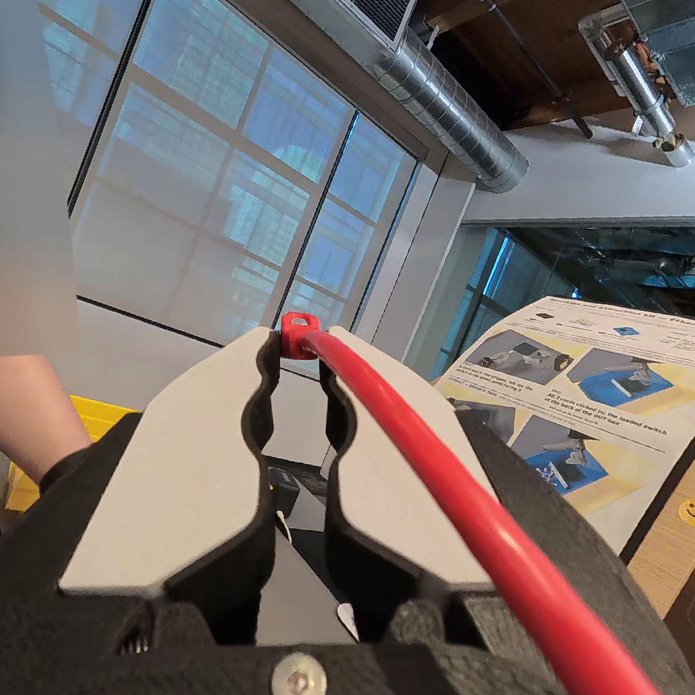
the spot at pixel [623, 583] distance from lens	0.07 m
farther of the spot at pixel [213, 5] and the spot at pixel [177, 556]	the spot at pixel [213, 5]
3D distance between the spot at pixel [213, 5] and the spot at pixel [315, 536]	3.27 m
nearer to lens (the spot at pixel [407, 205] / the spot at pixel [253, 543])	the spot at pixel [253, 543]
